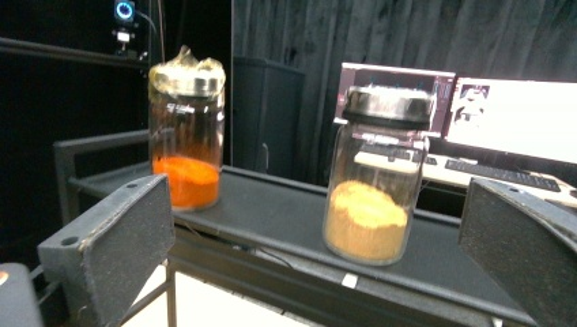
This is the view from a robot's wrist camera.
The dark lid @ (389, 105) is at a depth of 0.5 ft.
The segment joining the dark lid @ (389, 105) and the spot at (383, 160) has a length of 0.1 ft.
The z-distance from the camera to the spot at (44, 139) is 3.5 ft.
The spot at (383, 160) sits 0.6 ft from the camera.
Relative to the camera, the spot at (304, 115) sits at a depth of 7.4 ft.
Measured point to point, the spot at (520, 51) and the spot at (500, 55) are 0.3 ft apart.
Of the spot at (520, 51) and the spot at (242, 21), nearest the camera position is the spot at (520, 51).
